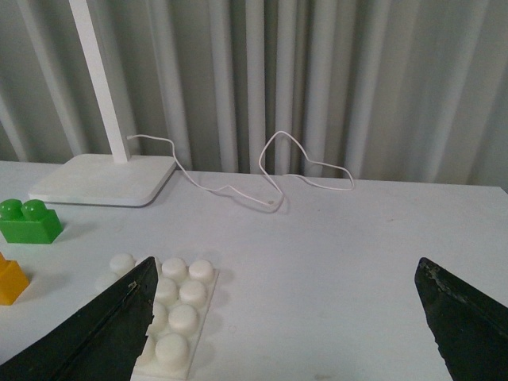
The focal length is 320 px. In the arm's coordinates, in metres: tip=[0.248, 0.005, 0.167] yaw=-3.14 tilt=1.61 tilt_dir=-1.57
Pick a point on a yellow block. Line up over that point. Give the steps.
Yellow block: at (9, 279)
Where the gripper would land: below the image
Error right in the image: about -0.279 m
Error up in the image: about 0.176 m
Image right, in the arm's axes = (cos(yaw), sin(yaw)) = (cos(-3.14), sin(-3.14)) = (-1.000, -0.002)
Image up, in the arm's axes = (-sin(yaw), cos(yaw)) = (0.002, -1.000)
Move = error right * image right + error up * image up = -0.279 * (-1.000, -0.002) + 0.176 * (0.002, -1.000) = (0.279, -0.175) m
New position = tip + move = (0.248, 0.005) + (0.279, -0.175) = (0.527, -0.170) m
Distance to move = sqrt(0.279^2 + (-0.175)^2) = 0.329 m
Already lined up (within 0.02 m)? 0.329 >= 0.02, so no
